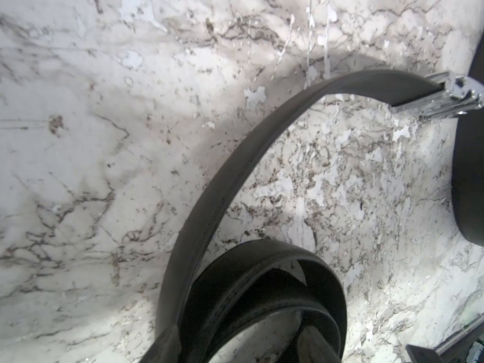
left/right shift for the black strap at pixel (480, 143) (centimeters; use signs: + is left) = -25.6
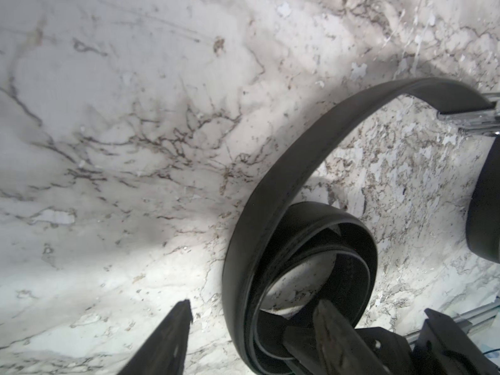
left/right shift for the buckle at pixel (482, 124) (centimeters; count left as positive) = -22.4
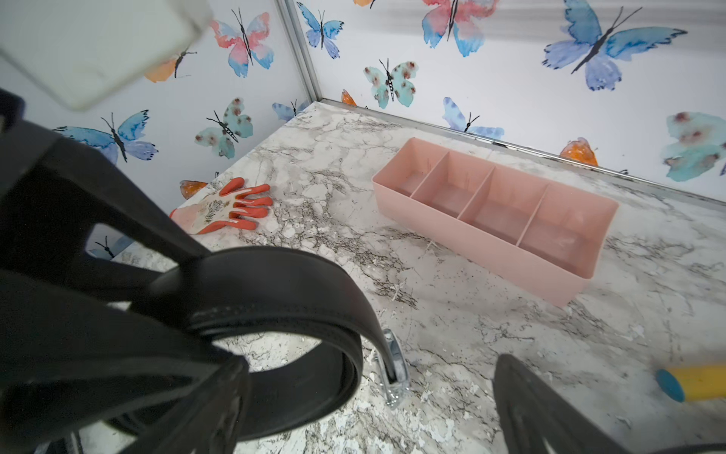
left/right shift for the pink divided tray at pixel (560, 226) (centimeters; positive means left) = -27.5
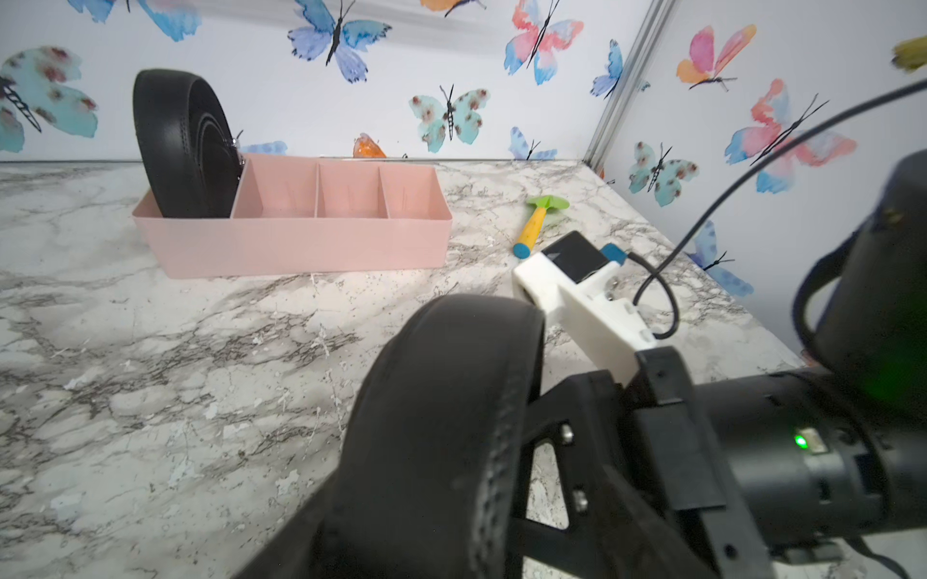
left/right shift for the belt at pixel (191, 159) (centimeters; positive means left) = 22.6
